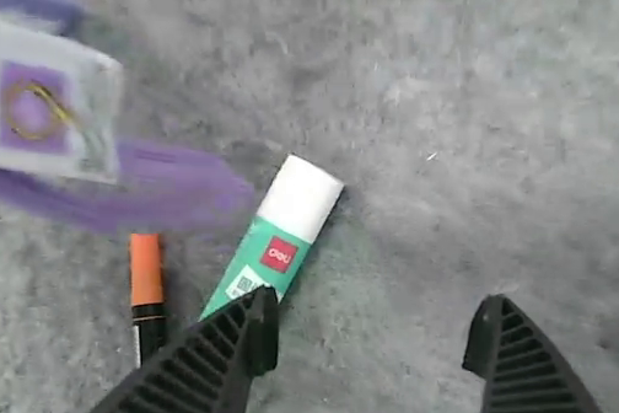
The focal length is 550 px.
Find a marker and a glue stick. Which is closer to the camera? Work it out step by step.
Marker: at (145, 245), depth ≈ 19.5 cm
Glue stick: at (301, 198), depth ≈ 17.1 cm
Compare the depths: 17.1 < 19.5
Closer to the camera: glue stick
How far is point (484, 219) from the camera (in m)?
0.171
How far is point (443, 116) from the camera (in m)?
0.182
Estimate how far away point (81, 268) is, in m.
0.207
